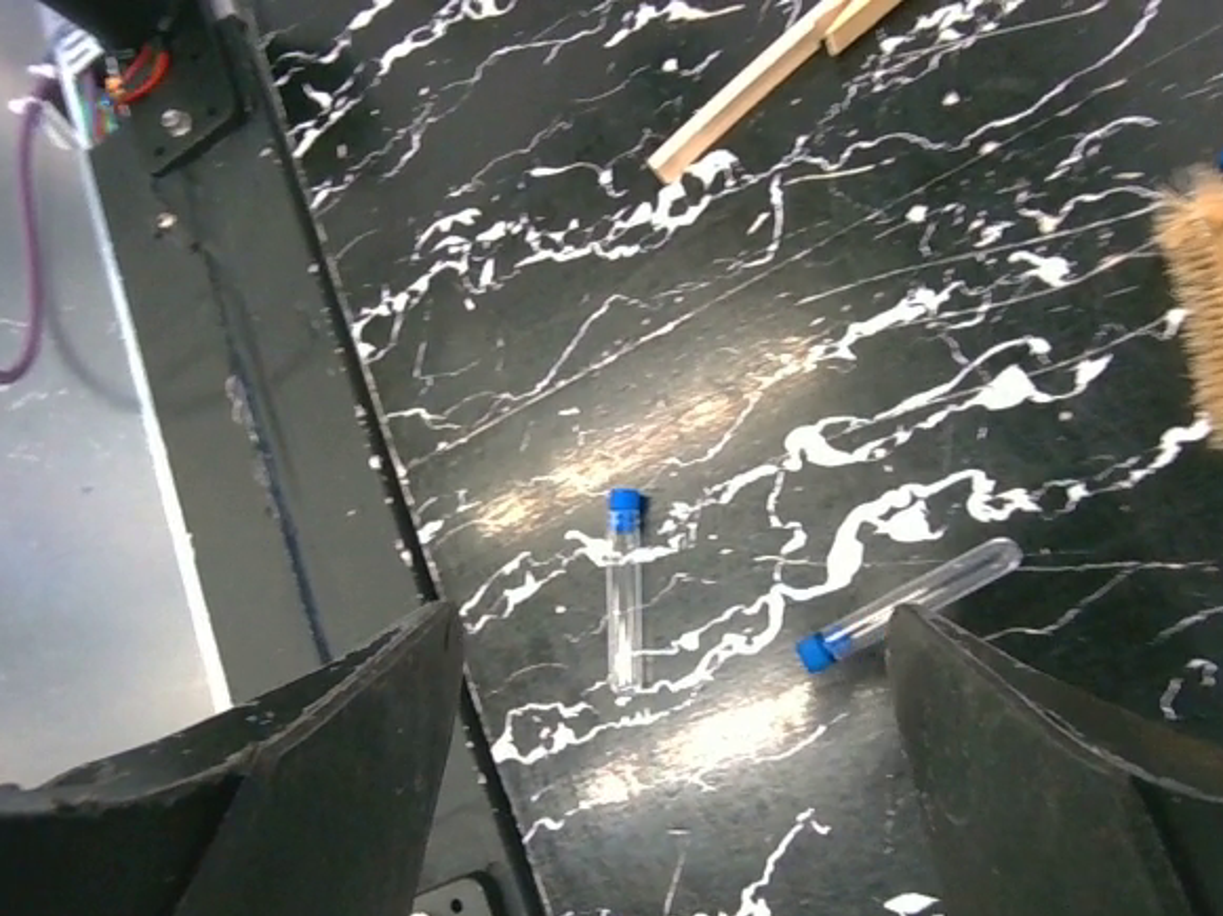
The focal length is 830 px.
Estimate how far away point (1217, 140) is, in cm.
29.5
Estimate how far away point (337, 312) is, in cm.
41.5
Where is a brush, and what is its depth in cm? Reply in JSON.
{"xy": [1205, 226], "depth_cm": 27.6}
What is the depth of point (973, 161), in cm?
32.2
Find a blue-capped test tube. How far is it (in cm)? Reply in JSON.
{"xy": [994, 559], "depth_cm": 29.8}
